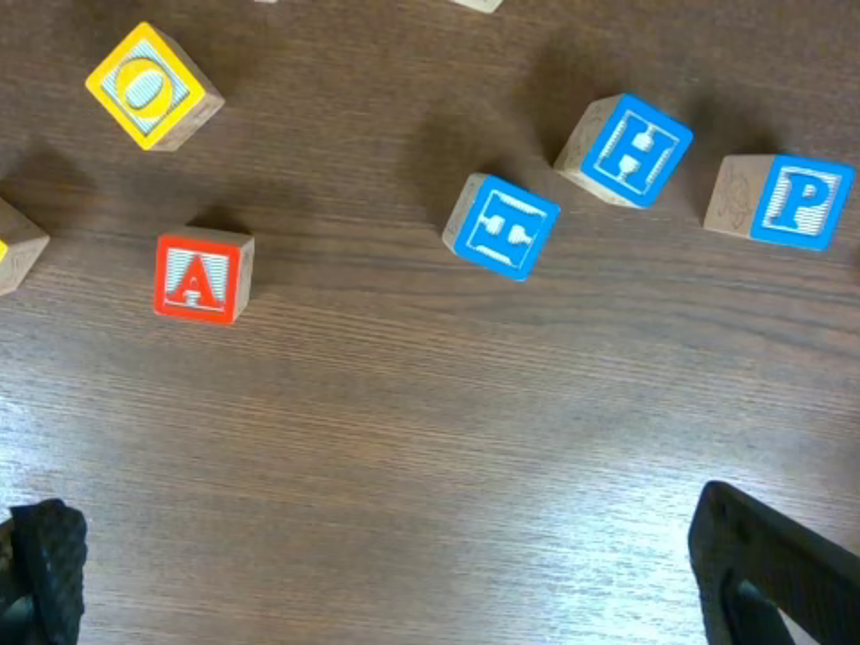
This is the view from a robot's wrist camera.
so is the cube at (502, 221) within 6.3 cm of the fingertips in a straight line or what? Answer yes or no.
no

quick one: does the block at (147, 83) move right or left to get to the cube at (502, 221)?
right

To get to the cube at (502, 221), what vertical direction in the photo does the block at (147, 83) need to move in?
down

